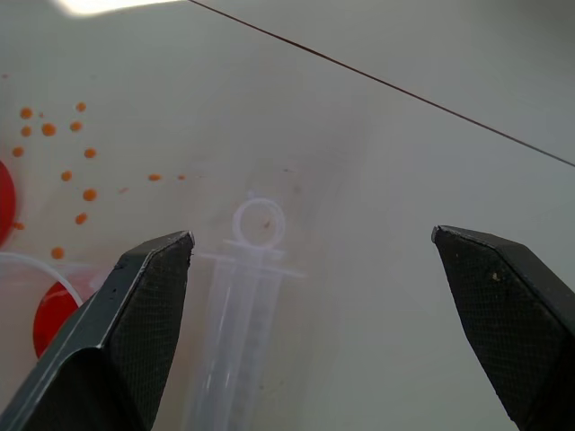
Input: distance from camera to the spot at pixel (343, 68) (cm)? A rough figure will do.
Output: I'd estimate 23 centimeters.
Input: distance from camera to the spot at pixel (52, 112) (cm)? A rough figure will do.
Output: I'd estimate 23 centimeters.
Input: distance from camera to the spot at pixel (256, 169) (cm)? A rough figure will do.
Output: I'd estimate 22 centimeters.
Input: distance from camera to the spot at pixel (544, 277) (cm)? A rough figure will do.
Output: I'd estimate 7 centimeters.
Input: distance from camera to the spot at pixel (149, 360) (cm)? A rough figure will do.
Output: I'd estimate 7 centimeters.
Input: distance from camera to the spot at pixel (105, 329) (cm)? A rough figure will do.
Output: I'd estimate 6 centimeters.
